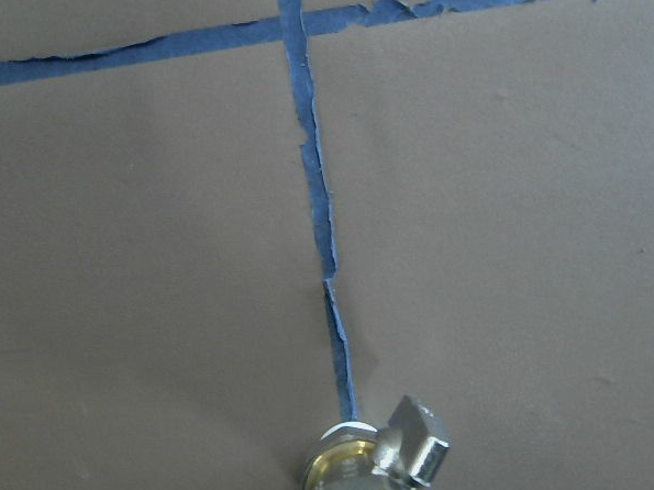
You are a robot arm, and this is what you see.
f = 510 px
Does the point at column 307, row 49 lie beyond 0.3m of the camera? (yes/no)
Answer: no
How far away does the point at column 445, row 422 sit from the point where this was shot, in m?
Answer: about 0.215m
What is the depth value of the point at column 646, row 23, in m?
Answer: about 0.214m
